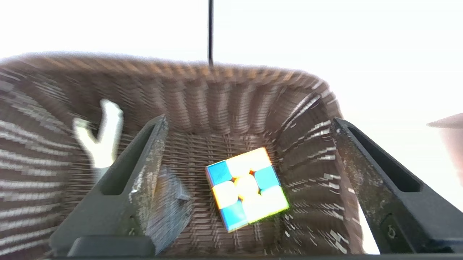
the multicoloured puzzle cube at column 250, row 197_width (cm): 6.6
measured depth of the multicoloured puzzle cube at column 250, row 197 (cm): 23.1
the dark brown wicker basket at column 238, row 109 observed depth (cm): 25.3
